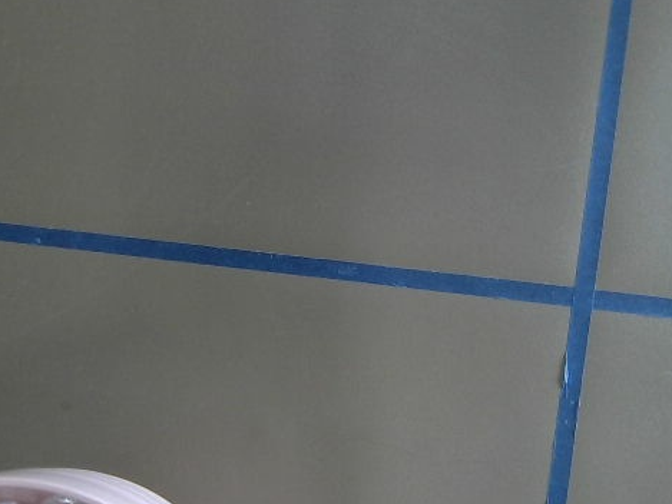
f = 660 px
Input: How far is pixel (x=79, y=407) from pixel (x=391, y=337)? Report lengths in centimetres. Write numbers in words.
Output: seventeen centimetres
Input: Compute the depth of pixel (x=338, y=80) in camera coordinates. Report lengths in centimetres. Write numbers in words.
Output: thirty-four centimetres
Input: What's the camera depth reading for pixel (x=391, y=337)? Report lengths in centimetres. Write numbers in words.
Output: thirty-four centimetres
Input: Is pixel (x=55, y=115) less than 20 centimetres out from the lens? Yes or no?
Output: no
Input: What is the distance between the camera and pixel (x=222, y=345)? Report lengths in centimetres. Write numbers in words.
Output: thirty-five centimetres
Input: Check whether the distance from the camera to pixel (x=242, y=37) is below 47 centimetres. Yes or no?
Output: yes
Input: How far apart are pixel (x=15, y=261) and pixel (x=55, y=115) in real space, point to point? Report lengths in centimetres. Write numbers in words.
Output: eight centimetres
